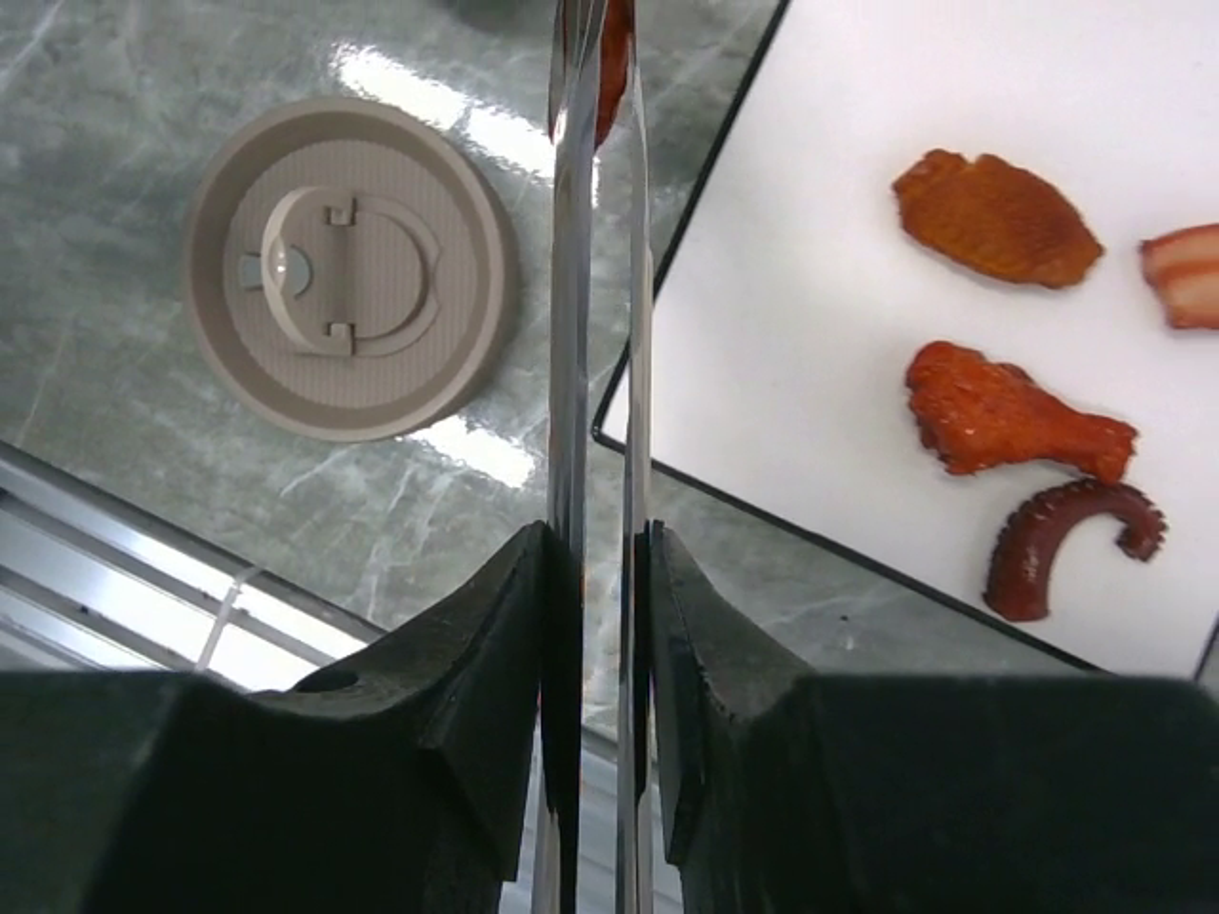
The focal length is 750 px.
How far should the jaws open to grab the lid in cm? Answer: Roughly 11.5cm
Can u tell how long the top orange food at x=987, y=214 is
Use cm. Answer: Roughly 6.4cm
